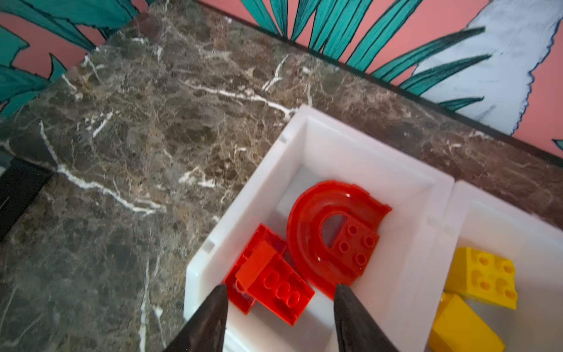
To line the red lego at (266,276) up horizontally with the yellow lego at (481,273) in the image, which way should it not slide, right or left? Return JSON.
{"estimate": "left"}

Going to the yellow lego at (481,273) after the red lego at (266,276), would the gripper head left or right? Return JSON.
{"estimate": "right"}

